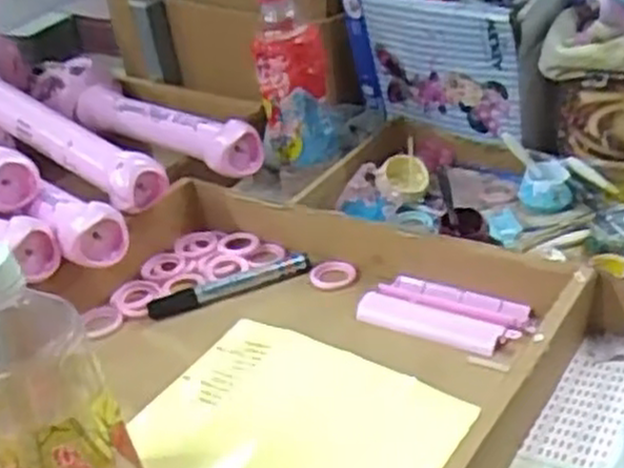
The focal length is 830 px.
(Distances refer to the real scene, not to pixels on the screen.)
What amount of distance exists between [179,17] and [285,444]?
1.782 ft

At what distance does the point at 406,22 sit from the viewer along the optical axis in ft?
2.476

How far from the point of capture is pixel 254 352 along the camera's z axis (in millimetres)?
587

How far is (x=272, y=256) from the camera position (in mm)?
717

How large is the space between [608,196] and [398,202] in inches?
7.43

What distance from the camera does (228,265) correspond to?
0.704 metres

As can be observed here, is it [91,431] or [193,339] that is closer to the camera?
[91,431]

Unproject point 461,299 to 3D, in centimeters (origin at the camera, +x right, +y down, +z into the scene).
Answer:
(11.2, 4.9, 61.4)

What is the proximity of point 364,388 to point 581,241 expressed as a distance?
24.7cm

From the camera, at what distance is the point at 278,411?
0.543m

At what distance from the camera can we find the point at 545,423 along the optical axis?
1.693 ft

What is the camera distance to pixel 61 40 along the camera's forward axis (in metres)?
1.188

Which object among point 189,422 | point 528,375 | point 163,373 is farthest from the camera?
point 163,373

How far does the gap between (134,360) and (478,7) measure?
39.4 cm

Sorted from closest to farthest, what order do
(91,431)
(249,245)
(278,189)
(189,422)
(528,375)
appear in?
1. (91,431)
2. (528,375)
3. (189,422)
4. (249,245)
5. (278,189)

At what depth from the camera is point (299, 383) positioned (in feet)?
1.839

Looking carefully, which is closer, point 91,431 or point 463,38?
point 91,431

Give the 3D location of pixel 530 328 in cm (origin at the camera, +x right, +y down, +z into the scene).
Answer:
(15.7, 6.8, 58.4)

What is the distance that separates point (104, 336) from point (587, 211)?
16.11 inches

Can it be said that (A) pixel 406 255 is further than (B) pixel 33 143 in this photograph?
No

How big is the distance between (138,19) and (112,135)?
0.458ft

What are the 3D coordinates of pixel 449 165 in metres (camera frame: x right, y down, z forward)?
(0.136, -0.067, 0.816)

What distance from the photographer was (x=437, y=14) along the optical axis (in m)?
0.725
